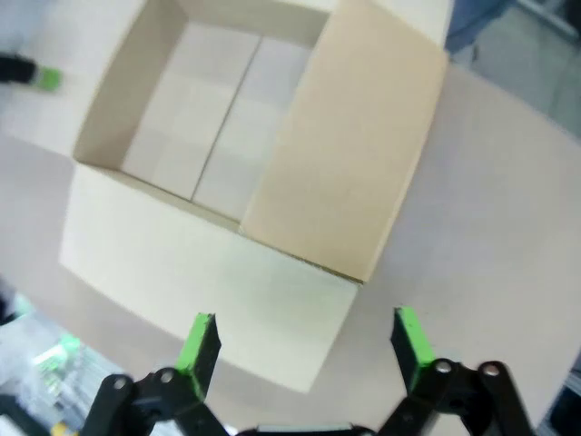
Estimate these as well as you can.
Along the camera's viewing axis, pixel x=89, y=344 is 0.441 meters out.
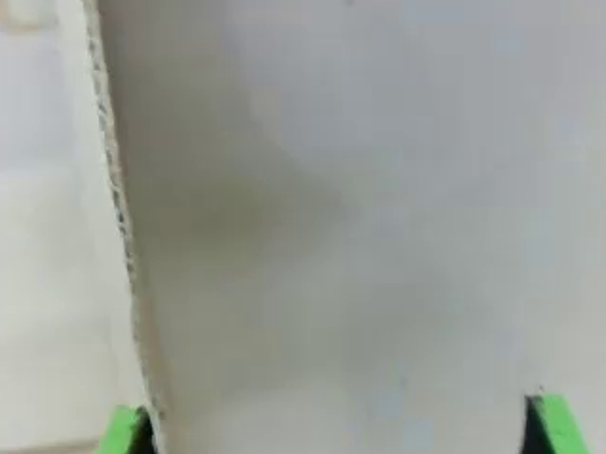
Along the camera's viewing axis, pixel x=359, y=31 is 0.330 meters out.
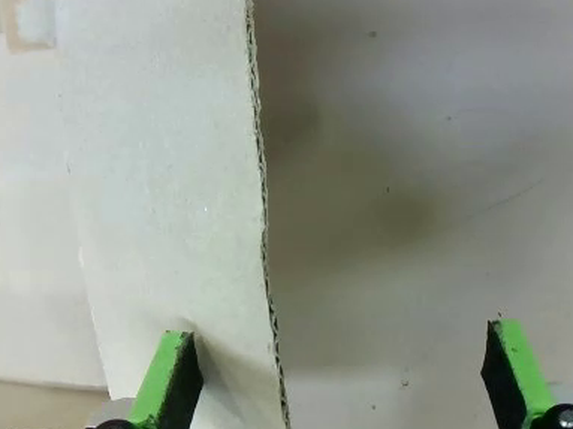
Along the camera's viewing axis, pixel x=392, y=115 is 0.284 meters out.
